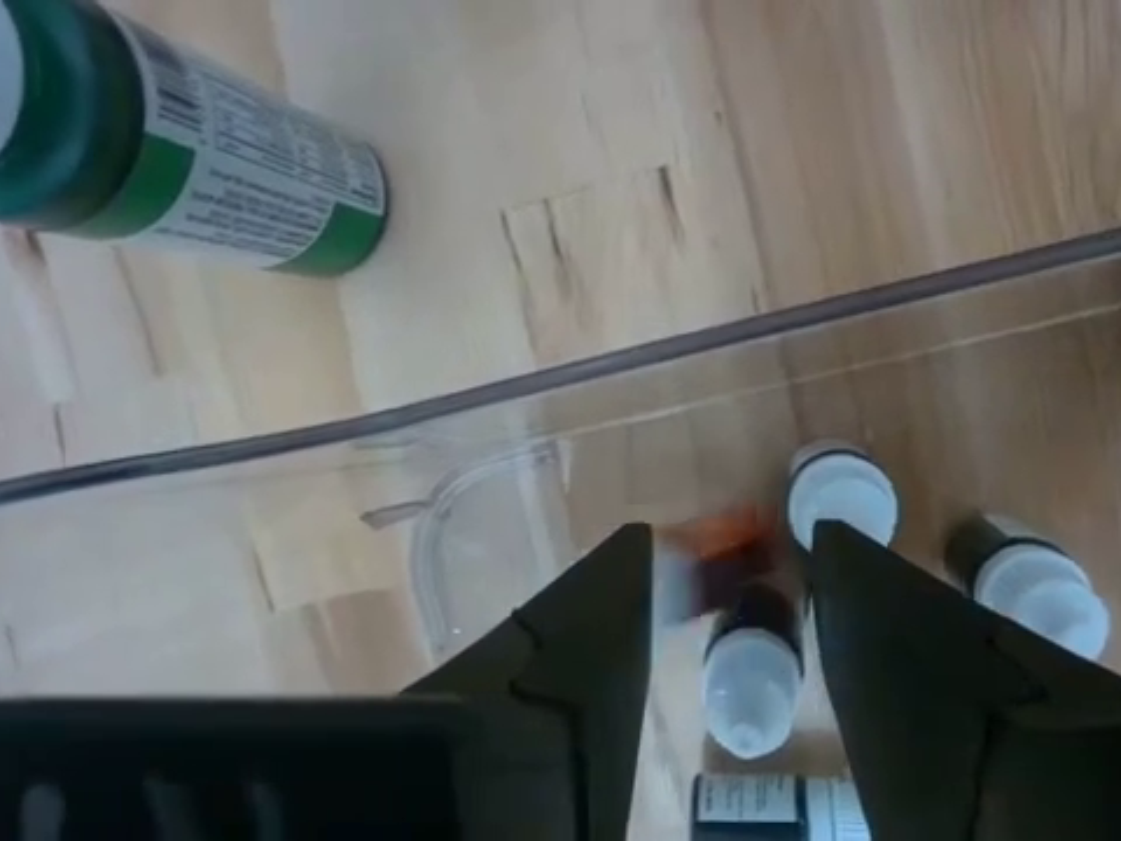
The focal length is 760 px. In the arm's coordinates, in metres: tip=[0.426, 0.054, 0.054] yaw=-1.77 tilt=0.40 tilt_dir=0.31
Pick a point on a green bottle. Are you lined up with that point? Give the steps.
Green bottle: pixel (150, 143)
Going straight down, the gripper lands at: (770, 516)
Offset right in the picture ~ -0.083 m
Offset up in the picture ~ 0.061 m
Picture right, in the arm's axes = (cos(yaw), sin(yaw)) = (cos(-1.77), sin(-1.77)) = (-0.198, -0.980)
Picture up, in the arm's axes = (-sin(yaw), cos(yaw)) = (0.980, -0.198)
Move = offset right * picture right + offset up * picture up = -0.083 * (-0.198, -0.980) + 0.061 * (0.980, -0.198) = (0.076, 0.069) m
New position = tip + move = (0.426, 0.054) + (0.076, 0.069) = (0.502, 0.123) m
Distance to move = sqrt(0.076**2 + 0.069**2) = 0.103 m
Lined up (within 0.02 m)? 0.103 >= 0.02, so no
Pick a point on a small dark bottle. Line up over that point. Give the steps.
Small dark bottle: pixel (748, 666)
Going straight down, the gripper lands at: (770, 516)
Offset right in the picture ~ -0.001 m
Offset up in the picture ~ -0.022 m
Picture right, in the arm's axes = (cos(yaw), sin(yaw)) = (cos(-1.77), sin(-1.77)) = (-0.198, -0.980)
Picture up, in the arm's axes = (-sin(yaw), cos(yaw)) = (0.980, -0.198)
Move = offset right * picture right + offset up * picture up = -0.001 * (-0.198, -0.980) + (-0.022) * (0.980, -0.198) = (-0.021, 0.005) m
New position = tip + move = (0.426, 0.054) + (-0.021, 0.005) = (0.405, 0.059) m
Distance to move = sqrt((-0.021)**2 + 0.005**2) = 0.022 m
Lined up already (within 0.02 m)? 0.022 >= 0.02, so no
